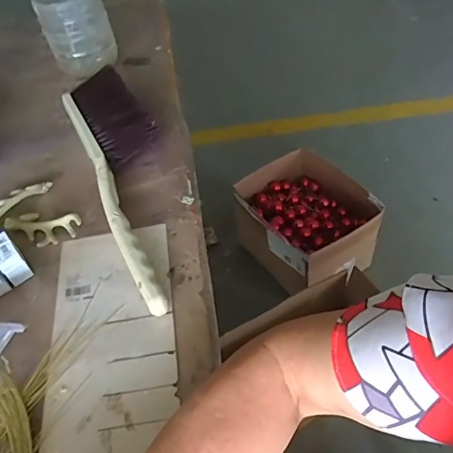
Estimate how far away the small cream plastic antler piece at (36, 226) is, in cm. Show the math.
Edges: (3, 224), (80, 225)
Physical size ≈ 8.3 cm
Size in the image = √((80 − 3)² + (225 − 224)²) = 77 px
Focal length ≈ 440 px
Distance = focal length × physical size / size in the image = 440 × 8.3 / 77 = 47.4 cm
